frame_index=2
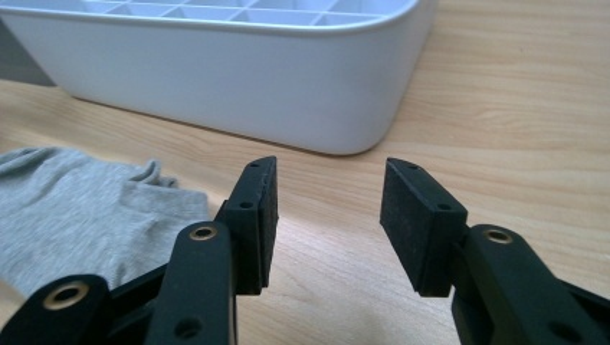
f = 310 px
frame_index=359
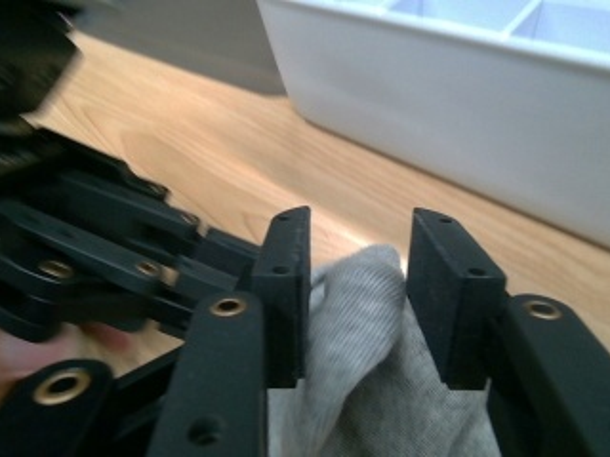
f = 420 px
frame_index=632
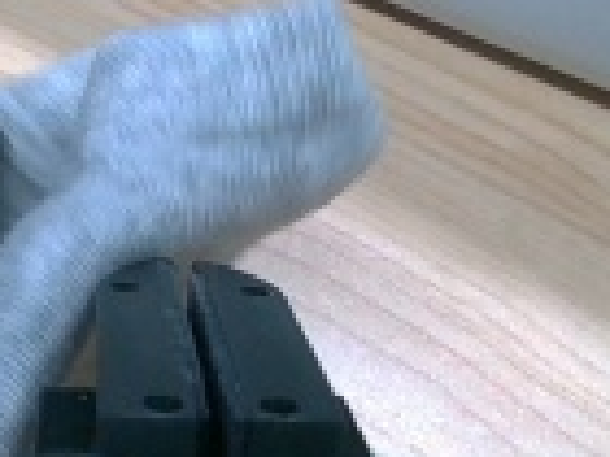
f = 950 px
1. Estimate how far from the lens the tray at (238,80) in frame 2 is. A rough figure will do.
170 mm.
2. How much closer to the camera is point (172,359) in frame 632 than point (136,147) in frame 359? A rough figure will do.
187 mm.
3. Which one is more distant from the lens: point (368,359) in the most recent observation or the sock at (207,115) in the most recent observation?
Point (368,359) in the most recent observation.
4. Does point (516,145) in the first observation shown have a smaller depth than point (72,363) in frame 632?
No.
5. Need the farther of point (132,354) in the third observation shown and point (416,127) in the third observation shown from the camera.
Point (416,127) in the third observation shown.
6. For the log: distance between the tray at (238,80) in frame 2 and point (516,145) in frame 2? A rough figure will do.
163 mm.
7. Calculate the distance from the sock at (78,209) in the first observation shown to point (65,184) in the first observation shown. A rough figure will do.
27 mm.
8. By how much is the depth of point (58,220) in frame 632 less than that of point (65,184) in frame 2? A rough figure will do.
93 mm.
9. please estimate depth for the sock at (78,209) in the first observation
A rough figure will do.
166 mm.
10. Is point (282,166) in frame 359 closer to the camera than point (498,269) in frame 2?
No.
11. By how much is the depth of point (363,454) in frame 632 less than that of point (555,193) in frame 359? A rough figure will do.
73 mm.
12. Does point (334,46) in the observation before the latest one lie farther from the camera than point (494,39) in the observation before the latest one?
Yes.
